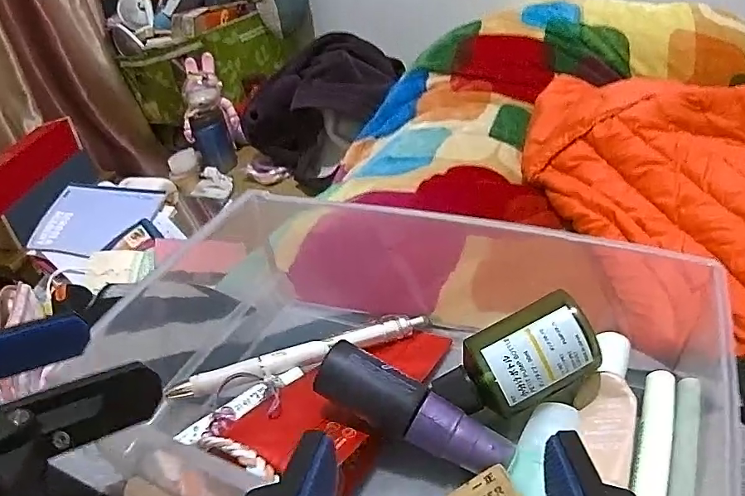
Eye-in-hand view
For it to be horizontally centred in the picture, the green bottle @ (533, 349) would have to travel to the left.
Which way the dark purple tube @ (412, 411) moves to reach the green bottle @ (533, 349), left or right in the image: right.
